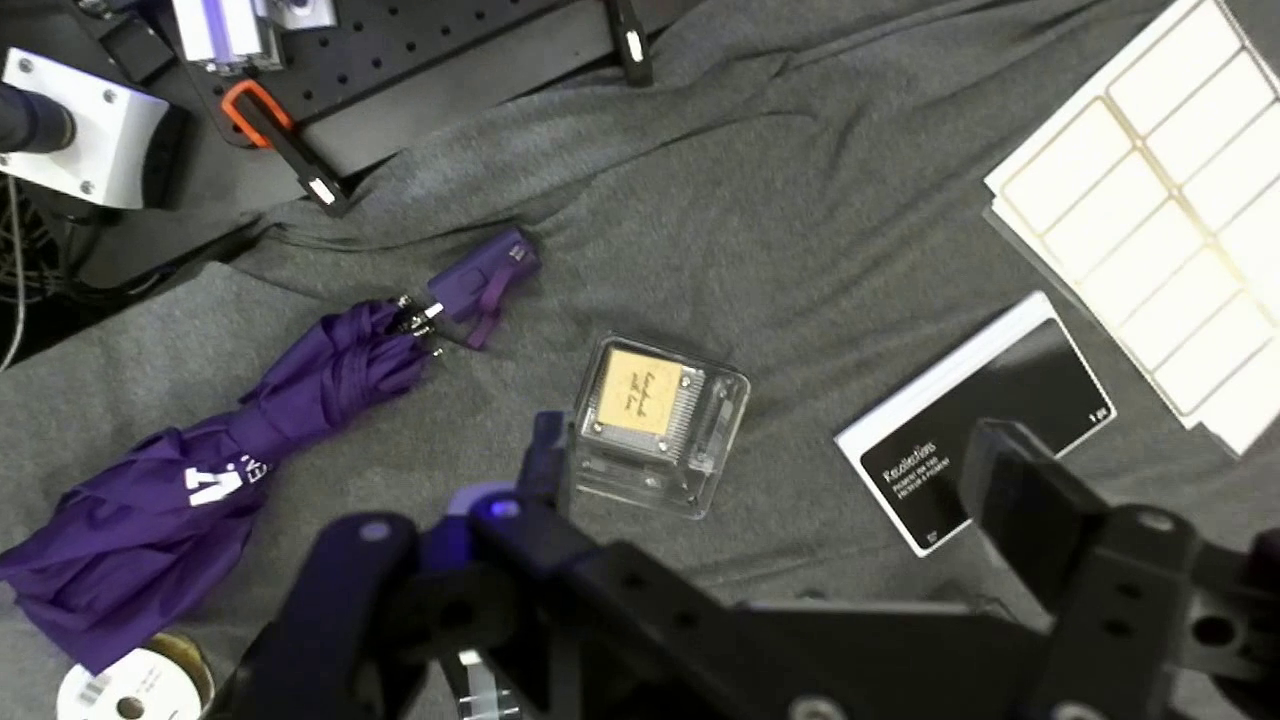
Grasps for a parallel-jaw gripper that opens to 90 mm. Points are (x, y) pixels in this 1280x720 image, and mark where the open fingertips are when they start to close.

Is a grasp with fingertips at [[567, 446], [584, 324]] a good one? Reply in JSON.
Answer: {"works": false, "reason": "slips"}

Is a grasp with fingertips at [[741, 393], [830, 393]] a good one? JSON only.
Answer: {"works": false, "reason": "finger_hits_object"}

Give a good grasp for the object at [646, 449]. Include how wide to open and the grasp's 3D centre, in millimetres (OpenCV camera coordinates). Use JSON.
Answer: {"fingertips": [[704, 484], [731, 356]], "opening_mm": 90, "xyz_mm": [52, 39, 494]}

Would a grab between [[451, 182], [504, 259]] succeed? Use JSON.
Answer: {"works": false, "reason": "finger_hits_object"}

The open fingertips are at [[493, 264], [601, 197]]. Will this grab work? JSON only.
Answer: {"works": false, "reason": "finger_hits_object"}

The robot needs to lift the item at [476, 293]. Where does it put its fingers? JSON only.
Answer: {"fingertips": [[461, 238], [514, 313]]}

